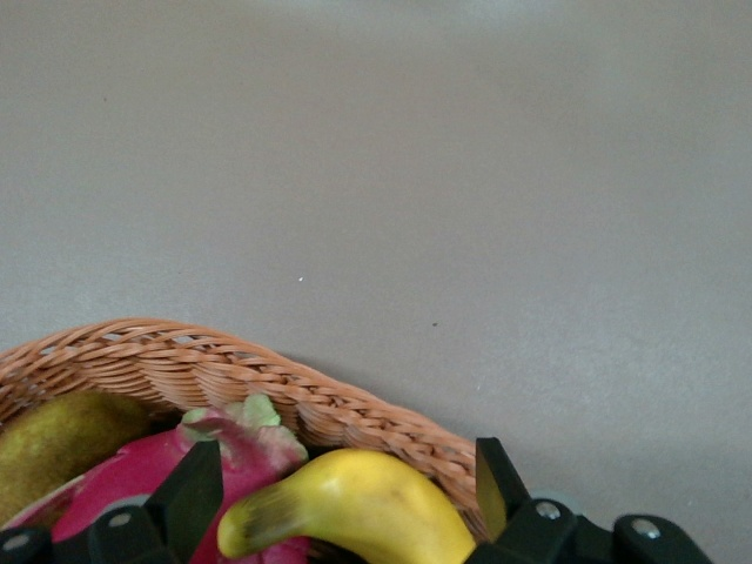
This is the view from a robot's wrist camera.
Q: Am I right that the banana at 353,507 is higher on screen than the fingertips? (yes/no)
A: No
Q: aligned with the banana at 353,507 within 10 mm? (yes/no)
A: No
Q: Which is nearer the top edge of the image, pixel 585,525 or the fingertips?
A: The fingertips
